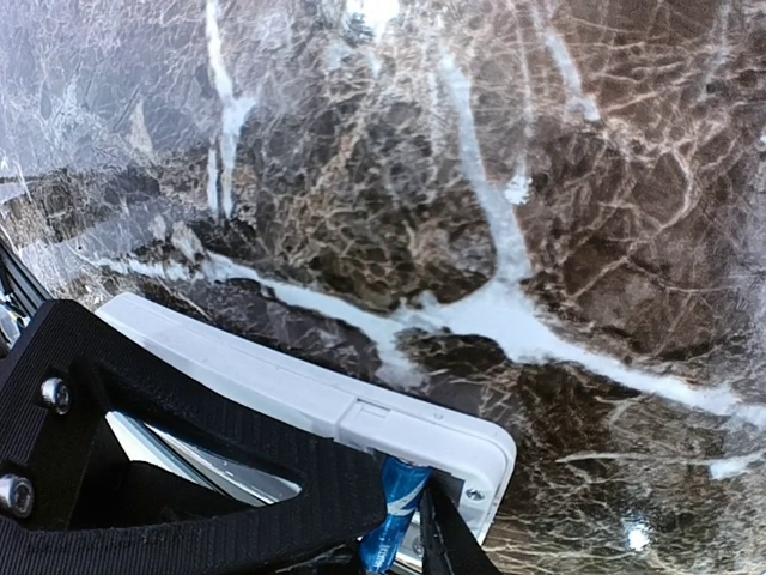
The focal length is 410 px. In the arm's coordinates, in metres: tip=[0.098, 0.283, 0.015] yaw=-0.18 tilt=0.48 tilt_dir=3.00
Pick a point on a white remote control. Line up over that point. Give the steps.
White remote control: pixel (299, 386)
Where the gripper would land: (392, 467)
Error right in the image ≈ -0.020 m
Error up in the image ≈ 0.029 m
Image right, in the arm's axes = (cos(yaw), sin(yaw)) = (cos(-0.18), sin(-0.18)) = (0.984, -0.179)
Image up, in the arm's axes = (-sin(yaw), cos(yaw)) = (0.179, 0.984)
Move = error right × image right + error up × image up = -0.020 × (0.984, -0.179) + 0.029 × (0.179, 0.984) = (-0.014, 0.032) m
New position = tip + move = (0.098, 0.283) + (-0.014, 0.032) = (0.084, 0.315) m
Distance to move = √((-0.014)² + 0.032²) = 0.035 m
Lined up before moving (within 0.02 m)? 0.035 ≥ 0.02, so no
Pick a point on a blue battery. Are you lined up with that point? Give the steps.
Blue battery: pixel (390, 533)
Where the gripper would land: (392, 467)
Error right in the image ≈ 0.008 m
Error up in the image ≈ -0.001 m
Image right, in the arm's axes = (cos(yaw), sin(yaw)) = (cos(-0.18), sin(-0.18)) = (0.984, -0.179)
Image up, in the arm's axes = (-sin(yaw), cos(yaw)) = (0.179, 0.984)
Move = error right × image right + error up × image up = 0.008 × (0.984, -0.179) + (-0.001) × (0.179, 0.984) = (0.008, -0.002) m
New position = tip + move = (0.098, 0.283) + (0.008, -0.002) = (0.106, 0.281) m
Distance to move = √(0.008² + (-0.002)²) = 0.008 m
Lined up (within 0.02 m)? 0.008 < 0.02, so yes
